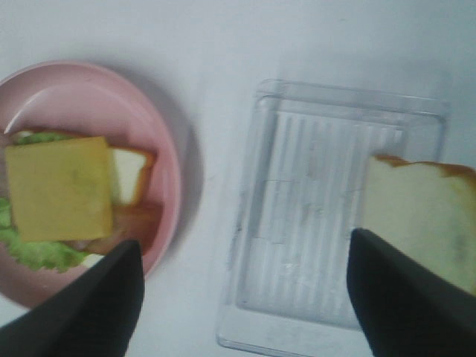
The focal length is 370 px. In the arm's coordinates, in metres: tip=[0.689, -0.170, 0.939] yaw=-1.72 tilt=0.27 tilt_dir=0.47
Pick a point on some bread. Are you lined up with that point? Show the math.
Bread: at (419, 204)
Going straight down, the gripper lands at: (270, 169)
Gap right in the picture ≈ 0.093 m
Gap up in the picture ≈ -0.006 m
Picture right, in the arm's axes = (cos(yaw), sin(yaw)) = (cos(-1.72), sin(-1.72)) = (-0.149, -0.989)
Picture up, in the arm's axes = (-sin(yaw), cos(yaw)) = (0.989, -0.149)
Move = gap right × picture right + gap up × picture up = 0.093 × (-0.149, -0.989) + (-0.006) × (0.989, -0.149) = (-0.020, -0.091) m
Target = tip + move = (0.689, -0.170) + (-0.020, -0.091) = (0.669, -0.261) m
Distance to move = √((-0.020)² + (-0.091)²) = 0.093 m
Lined up (within 0.02 m)? 0.093 ≥ 0.02, so no
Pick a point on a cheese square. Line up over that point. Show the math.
Cheese square: at (58, 178)
Going straight down, the gripper lands at: (270, 169)
Gap right in the picture ≈ -0.171 m
Gap up in the picture ≈ -0.007 m
Picture right, in the arm's axes = (cos(yaw), sin(yaw)) = (cos(-1.72), sin(-1.72)) = (-0.149, -0.989)
Picture up, in the arm's axes = (-sin(yaw), cos(yaw)) = (0.989, -0.149)
Move = gap right × picture right + gap up × picture up = -0.171 × (-0.149, -0.989) + (-0.007) × (0.989, -0.149) = (0.019, 0.170) m
Target = tip + move = (0.689, -0.170) + (0.019, 0.170) = (0.708, 0.000) m
Distance to move = √(0.019² + 0.170²) = 0.171 m
Lined up to begin with (within 0.02 m)? 0.171 ≥ 0.02, so no
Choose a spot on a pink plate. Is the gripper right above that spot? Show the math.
Pink plate: at (78, 97)
Going straight down, the gripper lands at: (270, 169)
Gap right in the picture ≈ -0.167 m
Gap up in the picture ≈ 0.060 m
Picture right, in the arm's axes = (cos(yaw), sin(yaw)) = (cos(-1.72), sin(-1.72)) = (-0.149, -0.989)
Picture up, in the arm's axes = (-sin(yaw), cos(yaw)) = (0.989, -0.149)
Move = gap right × picture right + gap up × picture up = -0.167 × (-0.149, -0.989) + 0.060 × (0.989, -0.149) = (0.084, 0.156) m
Target = tip + move = (0.689, -0.170) + (0.084, 0.156) = (0.773, -0.014) m
Distance to move = √(0.084² + 0.156²) = 0.177 m
Lined up (within 0.02 m)? 0.177 ≥ 0.02, so no
